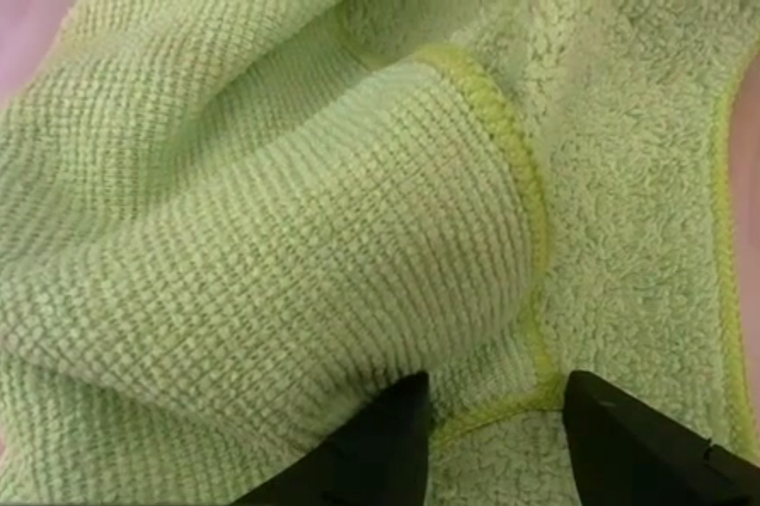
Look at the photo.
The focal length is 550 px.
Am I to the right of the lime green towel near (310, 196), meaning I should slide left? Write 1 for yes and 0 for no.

1

